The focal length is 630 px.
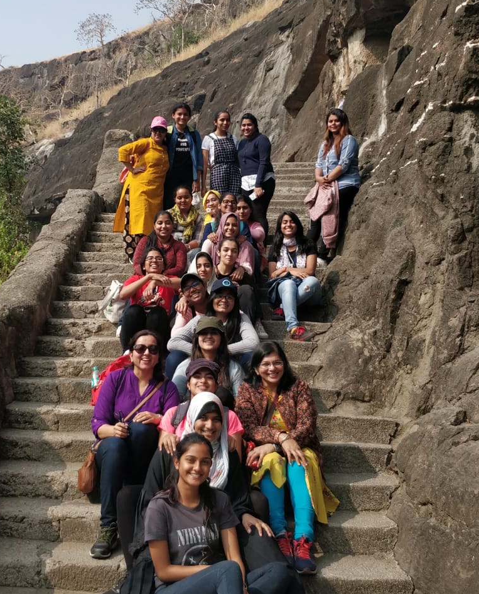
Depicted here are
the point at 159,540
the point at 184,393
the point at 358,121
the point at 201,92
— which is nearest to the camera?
the point at 159,540

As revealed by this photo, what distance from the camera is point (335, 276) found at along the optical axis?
6.08m

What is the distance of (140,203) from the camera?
691 centimetres

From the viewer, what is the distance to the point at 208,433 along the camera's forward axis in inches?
139

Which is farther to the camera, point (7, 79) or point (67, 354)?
point (7, 79)

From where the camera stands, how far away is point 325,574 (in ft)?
12.2

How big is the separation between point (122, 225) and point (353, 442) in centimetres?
376

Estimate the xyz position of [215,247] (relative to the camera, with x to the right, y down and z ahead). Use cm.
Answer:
(-23, -47, 598)

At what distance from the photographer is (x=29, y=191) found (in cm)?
2883

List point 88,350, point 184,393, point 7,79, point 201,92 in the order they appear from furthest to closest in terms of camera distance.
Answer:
point 7,79 > point 201,92 > point 88,350 > point 184,393

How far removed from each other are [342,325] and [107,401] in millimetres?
2312

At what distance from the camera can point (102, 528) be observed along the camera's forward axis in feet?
12.5

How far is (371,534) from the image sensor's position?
13.2ft

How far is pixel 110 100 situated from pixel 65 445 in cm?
2917

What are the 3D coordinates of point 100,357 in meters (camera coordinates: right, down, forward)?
(-1.28, 0.55, 5.69)

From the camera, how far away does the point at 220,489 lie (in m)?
3.50

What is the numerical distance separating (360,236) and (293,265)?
69 centimetres

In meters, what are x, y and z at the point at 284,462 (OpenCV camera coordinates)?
(0.28, 1.04, 3.90)

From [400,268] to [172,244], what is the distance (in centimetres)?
203

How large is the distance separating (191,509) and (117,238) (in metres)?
5.33

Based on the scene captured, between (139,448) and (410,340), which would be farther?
(410,340)

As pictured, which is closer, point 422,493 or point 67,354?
point 422,493

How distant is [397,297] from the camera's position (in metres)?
5.27
